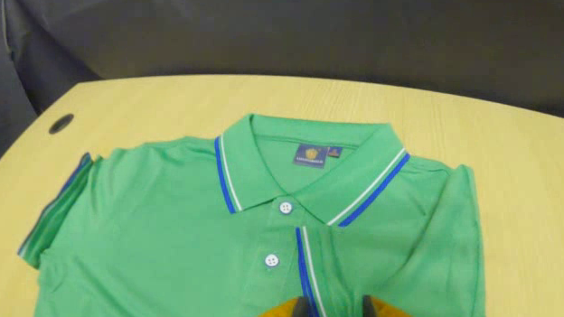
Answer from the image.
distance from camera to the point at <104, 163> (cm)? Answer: 28.7 cm
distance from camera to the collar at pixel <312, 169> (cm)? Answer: 25.3 cm
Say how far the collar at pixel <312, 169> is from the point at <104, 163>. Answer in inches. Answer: 9.2 in
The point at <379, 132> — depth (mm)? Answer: 267 mm
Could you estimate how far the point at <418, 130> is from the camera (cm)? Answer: 28.4 cm
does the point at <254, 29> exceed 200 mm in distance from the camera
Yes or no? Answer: yes
